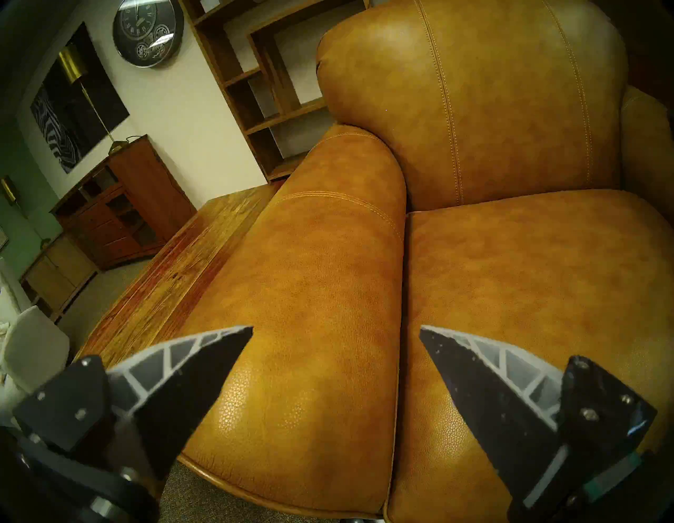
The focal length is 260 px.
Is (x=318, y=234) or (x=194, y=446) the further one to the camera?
(x=318, y=234)

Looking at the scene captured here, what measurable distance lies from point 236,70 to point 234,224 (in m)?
1.092

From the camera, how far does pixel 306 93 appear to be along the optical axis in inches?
57.28

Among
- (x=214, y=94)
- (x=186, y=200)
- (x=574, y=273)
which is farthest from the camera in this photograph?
(x=186, y=200)

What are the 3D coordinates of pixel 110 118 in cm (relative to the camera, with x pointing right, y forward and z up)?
(-176.3, 162.2, 110.8)

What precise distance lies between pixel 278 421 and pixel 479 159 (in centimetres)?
55.5

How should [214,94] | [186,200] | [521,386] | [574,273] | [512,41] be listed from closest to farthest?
[521,386], [574,273], [512,41], [214,94], [186,200]

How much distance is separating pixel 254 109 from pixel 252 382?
67.91 inches

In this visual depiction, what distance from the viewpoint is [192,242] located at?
3.071 feet

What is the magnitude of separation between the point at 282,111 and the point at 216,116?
1.977 ft

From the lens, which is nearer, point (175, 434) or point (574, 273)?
point (175, 434)

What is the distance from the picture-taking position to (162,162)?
1928 millimetres

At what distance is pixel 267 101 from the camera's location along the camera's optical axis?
151.4 cm

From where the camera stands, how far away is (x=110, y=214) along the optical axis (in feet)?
6.131

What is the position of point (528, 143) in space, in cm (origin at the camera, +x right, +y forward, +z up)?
(37.8, 44.2, 22.8)

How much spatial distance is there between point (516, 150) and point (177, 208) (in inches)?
93.12

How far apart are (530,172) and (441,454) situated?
52.3 centimetres

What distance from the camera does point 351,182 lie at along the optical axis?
16.14 inches

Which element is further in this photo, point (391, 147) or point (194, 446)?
point (391, 147)

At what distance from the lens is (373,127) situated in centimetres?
57.3

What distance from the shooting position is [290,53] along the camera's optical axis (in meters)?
1.312

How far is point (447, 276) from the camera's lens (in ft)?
1.204

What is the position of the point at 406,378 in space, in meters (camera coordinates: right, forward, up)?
(0.086, 0.301, -0.143)
